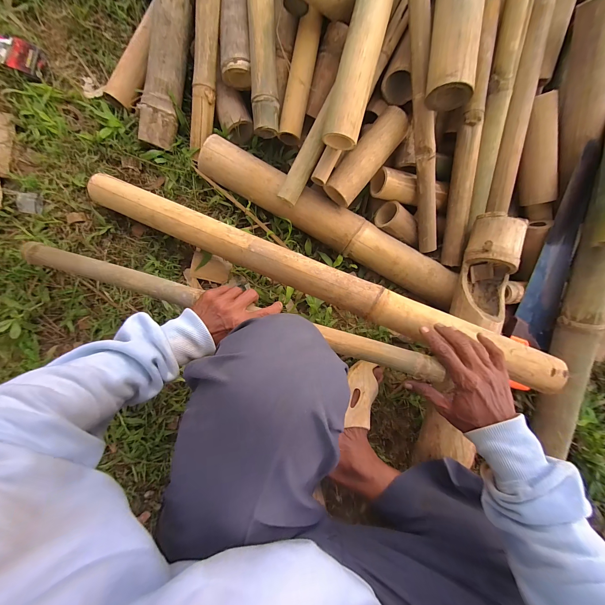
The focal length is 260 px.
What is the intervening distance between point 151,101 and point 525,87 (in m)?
0.704

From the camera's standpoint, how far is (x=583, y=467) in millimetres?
590

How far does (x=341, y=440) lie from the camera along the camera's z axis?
48.2 centimetres

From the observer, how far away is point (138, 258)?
555 mm

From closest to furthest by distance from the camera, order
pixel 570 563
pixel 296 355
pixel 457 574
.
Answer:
pixel 296 355, pixel 570 563, pixel 457 574

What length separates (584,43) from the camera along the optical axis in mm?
452

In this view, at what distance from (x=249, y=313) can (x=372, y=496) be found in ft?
1.243

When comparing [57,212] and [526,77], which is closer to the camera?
[526,77]

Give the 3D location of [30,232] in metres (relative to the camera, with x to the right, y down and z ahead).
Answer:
(-0.550, -0.142, 0.532)

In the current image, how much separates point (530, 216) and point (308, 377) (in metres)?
0.691

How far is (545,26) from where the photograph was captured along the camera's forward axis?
0.453 metres

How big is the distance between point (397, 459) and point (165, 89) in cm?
92.6

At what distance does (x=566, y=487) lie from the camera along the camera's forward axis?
0.278m

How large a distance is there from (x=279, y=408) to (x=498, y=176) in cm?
64.3

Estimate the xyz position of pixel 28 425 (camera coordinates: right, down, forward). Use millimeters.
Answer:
(-234, 105, 225)

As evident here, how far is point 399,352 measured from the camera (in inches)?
14.75

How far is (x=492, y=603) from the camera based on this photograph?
1.121 ft

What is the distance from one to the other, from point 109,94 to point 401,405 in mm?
915

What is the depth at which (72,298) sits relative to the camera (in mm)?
539

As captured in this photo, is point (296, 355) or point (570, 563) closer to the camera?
point (296, 355)

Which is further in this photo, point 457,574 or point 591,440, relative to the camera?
point 591,440

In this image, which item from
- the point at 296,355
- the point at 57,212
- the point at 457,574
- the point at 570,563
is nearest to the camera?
the point at 296,355

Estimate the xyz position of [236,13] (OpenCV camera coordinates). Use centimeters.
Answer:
(-11.7, -51.6, 47.0)
